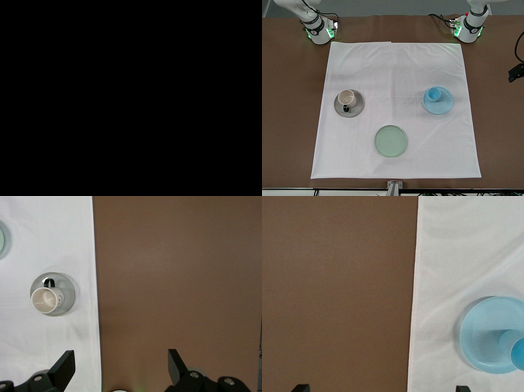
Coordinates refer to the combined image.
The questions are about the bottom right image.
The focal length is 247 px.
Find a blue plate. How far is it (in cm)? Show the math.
Position in the image: (485, 336)
Edges: (473, 366), (521, 301)
Apparent size = sqrt((521 - 473)^2 + (366 - 301)^2) = 81 px
Real size ≈ 18.5 cm
Depth = focal length * real size / apparent size = 247 * 18.5 / 81 = 56.4 cm
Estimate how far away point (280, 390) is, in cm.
61.3
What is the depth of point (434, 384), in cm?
60.0
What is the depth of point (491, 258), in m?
0.549
